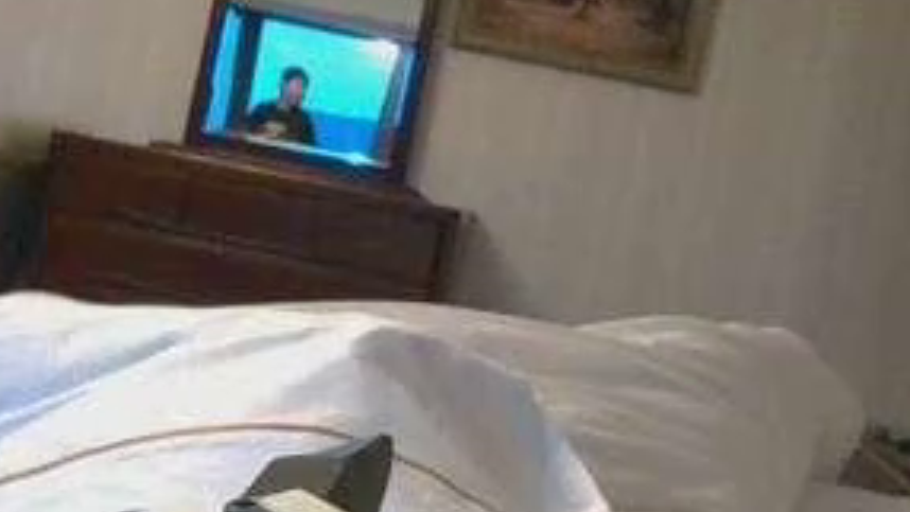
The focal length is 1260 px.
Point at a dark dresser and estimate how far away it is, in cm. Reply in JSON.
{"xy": [144, 221], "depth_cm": 342.2}
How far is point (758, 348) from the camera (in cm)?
152.8
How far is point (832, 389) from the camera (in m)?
1.858
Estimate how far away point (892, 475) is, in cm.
233.4
